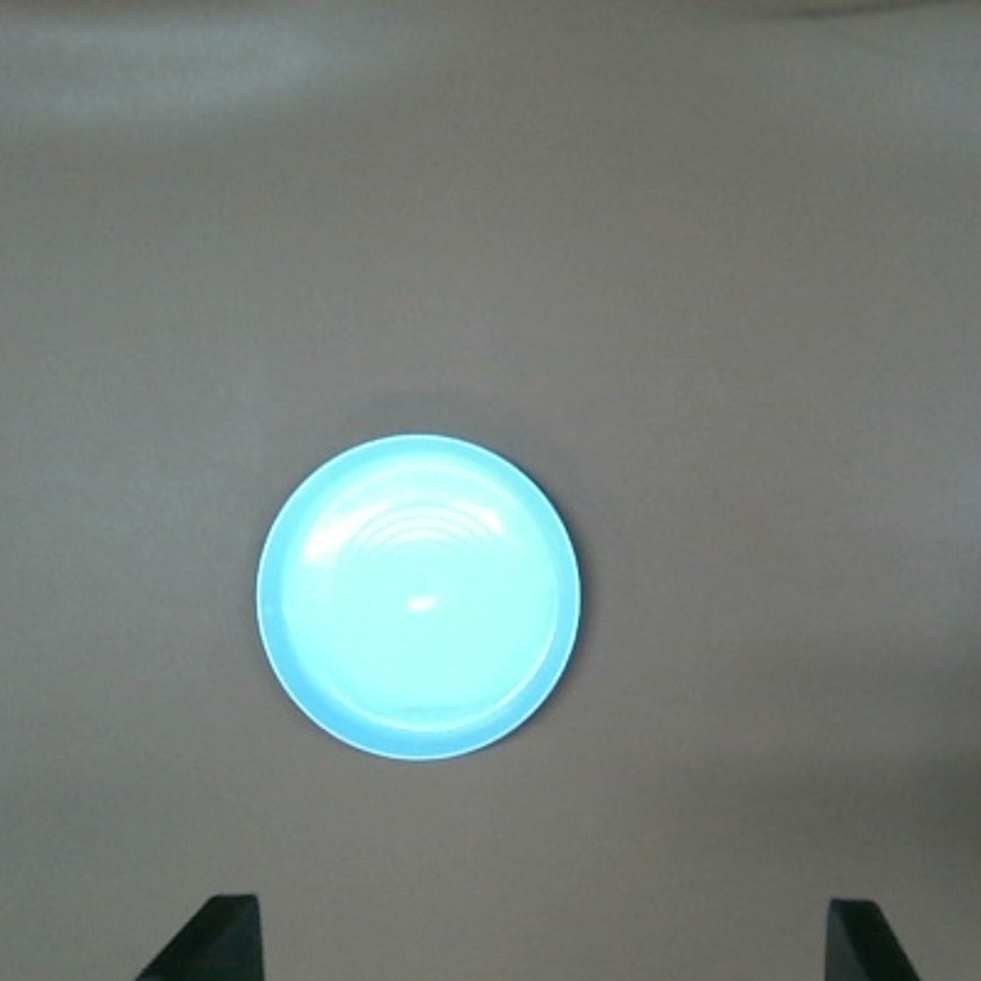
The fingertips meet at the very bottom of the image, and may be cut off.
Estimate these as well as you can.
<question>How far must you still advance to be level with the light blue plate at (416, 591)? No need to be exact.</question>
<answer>40 cm or so.</answer>
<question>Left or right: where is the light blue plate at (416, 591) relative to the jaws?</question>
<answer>Looks like left.</answer>
